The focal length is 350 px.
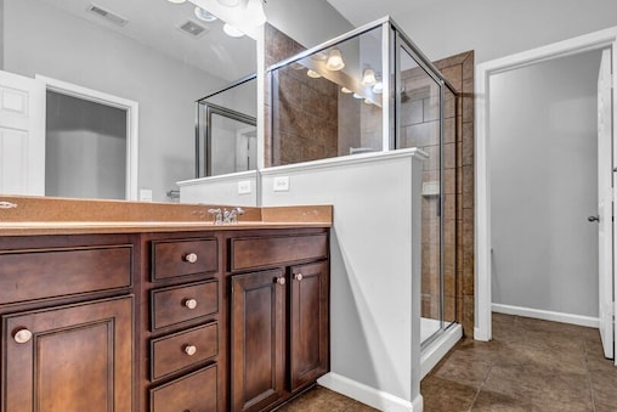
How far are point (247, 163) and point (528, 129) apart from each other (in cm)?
270

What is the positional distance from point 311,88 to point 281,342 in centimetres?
167

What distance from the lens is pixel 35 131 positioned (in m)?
1.26

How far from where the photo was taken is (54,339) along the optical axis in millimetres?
838

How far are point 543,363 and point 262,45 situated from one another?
8.69 ft

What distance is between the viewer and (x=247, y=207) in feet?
6.78

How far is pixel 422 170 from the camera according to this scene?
170 centimetres

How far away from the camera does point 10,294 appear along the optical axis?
0.77 m

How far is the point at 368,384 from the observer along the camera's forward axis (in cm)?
165

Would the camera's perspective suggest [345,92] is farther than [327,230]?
Yes

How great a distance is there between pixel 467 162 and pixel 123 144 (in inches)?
90.0

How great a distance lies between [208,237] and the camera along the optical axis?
121 cm

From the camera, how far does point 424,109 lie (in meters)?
2.50

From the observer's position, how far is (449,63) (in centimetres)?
277

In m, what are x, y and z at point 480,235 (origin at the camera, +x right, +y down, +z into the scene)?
(1.25, 0.22, 2.58)

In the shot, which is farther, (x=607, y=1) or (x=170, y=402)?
(x=607, y=1)

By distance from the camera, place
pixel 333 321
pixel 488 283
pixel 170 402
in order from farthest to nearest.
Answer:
1. pixel 488 283
2. pixel 333 321
3. pixel 170 402

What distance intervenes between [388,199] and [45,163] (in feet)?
4.55

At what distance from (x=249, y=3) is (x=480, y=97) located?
1.74 meters

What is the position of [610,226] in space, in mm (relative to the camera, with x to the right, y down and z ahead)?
(1844, 131, 2189)

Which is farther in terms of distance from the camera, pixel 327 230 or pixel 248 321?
pixel 327 230

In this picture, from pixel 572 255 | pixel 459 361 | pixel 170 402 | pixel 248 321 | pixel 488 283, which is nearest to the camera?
pixel 170 402

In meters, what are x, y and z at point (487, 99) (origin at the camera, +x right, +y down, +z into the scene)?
(1.32, -0.78, 2.65)
